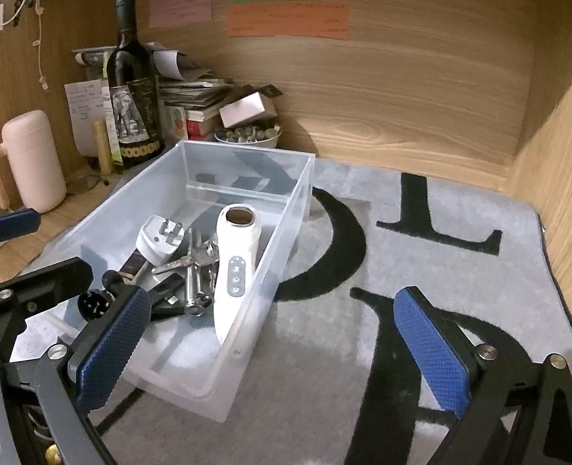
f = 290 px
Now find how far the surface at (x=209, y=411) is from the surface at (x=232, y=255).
roughly 14.0 cm

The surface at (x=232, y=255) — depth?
roughly 25.2 cm

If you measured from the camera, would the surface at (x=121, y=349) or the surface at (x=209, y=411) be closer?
the surface at (x=121, y=349)

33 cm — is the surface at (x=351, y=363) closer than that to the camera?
yep

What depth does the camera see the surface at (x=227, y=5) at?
roughly 38.6 cm

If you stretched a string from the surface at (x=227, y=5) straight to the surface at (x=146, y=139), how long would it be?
roughly 27.6 cm

